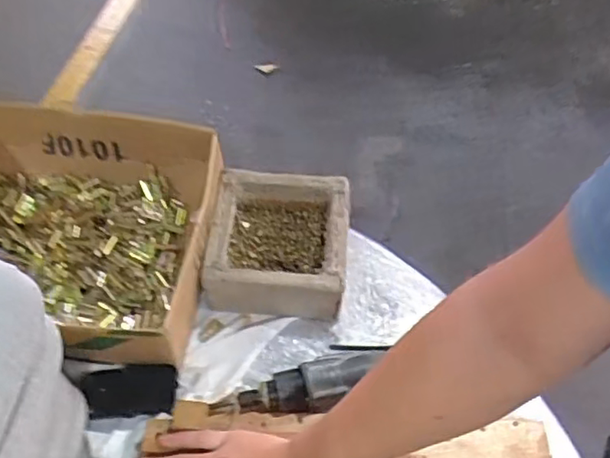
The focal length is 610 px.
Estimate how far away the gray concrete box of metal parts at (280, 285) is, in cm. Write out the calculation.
Endpoints: (277, 173), (277, 317)
Real size ≈ 17.6 cm
Apparent size = 317 − 173 = 144 px
Distance = focal length × real size ÷ apparent size = 610 × 17.6 ÷ 144 = 74.6 cm
